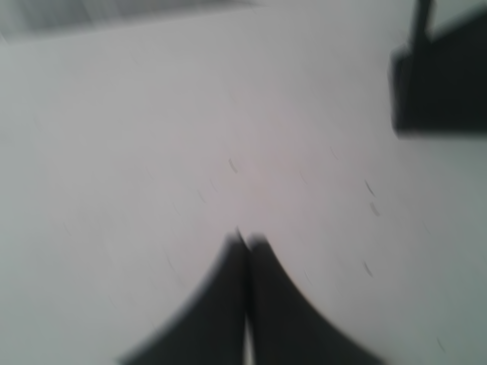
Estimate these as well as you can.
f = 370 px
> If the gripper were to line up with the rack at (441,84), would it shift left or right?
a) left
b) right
b)
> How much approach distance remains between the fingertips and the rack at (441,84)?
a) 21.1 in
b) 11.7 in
b)
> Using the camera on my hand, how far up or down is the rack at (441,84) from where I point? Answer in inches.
Up by 0.5 in.
